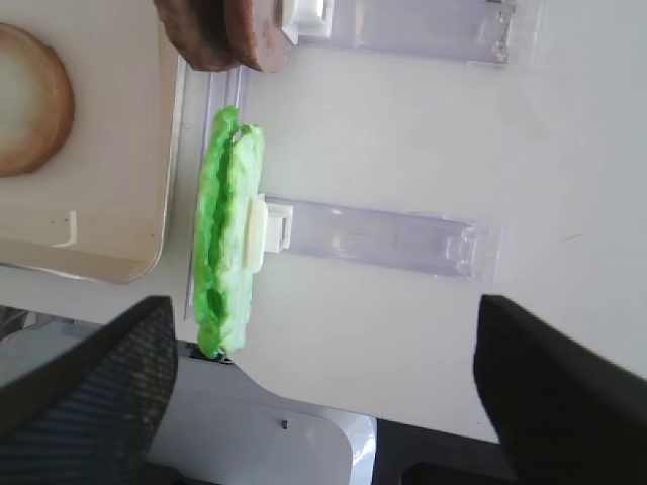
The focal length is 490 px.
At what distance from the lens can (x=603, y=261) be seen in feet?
0.932

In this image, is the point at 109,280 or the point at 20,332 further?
the point at 20,332

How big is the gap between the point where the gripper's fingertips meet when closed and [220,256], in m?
0.095

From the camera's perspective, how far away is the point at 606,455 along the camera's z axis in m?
0.070

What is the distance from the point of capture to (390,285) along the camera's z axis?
0.991 ft

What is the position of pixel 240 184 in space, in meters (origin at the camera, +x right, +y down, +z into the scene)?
(-0.039, -0.019, 0.224)

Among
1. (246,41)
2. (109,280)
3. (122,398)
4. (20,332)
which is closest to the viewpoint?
(122,398)

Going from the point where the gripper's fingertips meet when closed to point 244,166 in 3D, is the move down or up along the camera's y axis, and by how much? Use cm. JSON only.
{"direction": "up", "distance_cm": 5.4}

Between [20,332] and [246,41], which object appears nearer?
[246,41]

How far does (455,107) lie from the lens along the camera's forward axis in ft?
0.938

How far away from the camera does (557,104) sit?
0.914 ft

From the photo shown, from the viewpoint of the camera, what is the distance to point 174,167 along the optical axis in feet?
0.997

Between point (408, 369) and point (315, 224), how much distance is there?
106 millimetres

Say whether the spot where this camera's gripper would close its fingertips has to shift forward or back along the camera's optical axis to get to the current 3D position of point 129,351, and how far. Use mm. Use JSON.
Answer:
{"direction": "back", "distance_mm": 26}

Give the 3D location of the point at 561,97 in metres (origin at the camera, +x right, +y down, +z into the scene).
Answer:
(0.131, -0.072, 0.278)

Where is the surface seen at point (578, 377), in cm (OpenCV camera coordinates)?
(4.1, 2.5, 8.1)

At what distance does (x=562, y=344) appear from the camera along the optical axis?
9.4 cm

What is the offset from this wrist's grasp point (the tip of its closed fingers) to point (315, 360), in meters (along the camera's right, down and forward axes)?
(-0.006, 0.060, 0.191)

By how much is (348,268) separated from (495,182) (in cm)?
10.1

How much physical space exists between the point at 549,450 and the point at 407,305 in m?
0.215

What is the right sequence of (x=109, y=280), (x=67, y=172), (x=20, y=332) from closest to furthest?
(x=109, y=280), (x=67, y=172), (x=20, y=332)

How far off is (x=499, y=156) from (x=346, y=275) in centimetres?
11.4

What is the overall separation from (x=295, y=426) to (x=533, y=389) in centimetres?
52.3

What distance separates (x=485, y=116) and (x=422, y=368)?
15.5 cm

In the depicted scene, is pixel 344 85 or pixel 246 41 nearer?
pixel 246 41

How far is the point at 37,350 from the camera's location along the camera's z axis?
0.615 m

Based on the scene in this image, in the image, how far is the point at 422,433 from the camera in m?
0.327
